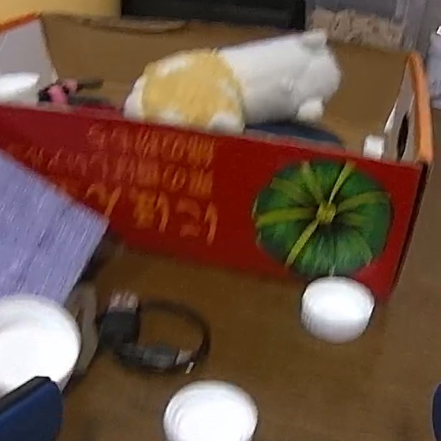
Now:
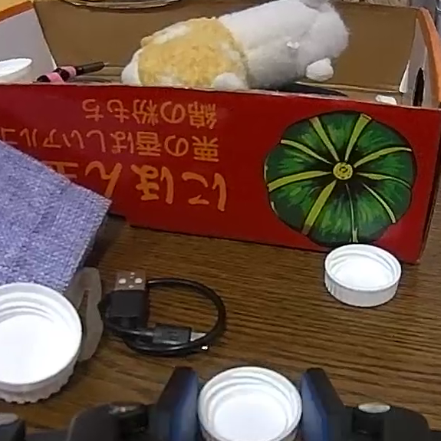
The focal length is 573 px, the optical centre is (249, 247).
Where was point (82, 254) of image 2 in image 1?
[80, 271]
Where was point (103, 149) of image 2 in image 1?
[104, 174]
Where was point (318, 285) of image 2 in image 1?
[295, 316]
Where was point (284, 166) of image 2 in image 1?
[272, 204]
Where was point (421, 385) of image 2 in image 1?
[383, 413]
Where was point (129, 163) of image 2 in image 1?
[128, 189]
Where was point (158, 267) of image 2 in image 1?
[149, 288]
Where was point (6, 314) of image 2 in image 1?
[9, 324]
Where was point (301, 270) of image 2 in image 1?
[281, 300]
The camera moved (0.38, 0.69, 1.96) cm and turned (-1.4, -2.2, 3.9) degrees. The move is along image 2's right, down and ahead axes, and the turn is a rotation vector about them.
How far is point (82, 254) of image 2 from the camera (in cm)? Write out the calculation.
Same point in image 1: (80, 271)
Lens distortion: too large to triangulate
Estimated depth ~ 22.2 cm
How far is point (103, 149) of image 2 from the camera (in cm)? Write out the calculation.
Same point in image 1: (104, 174)
Lens distortion: too large to triangulate
Estimated depth ~ 23.7 cm
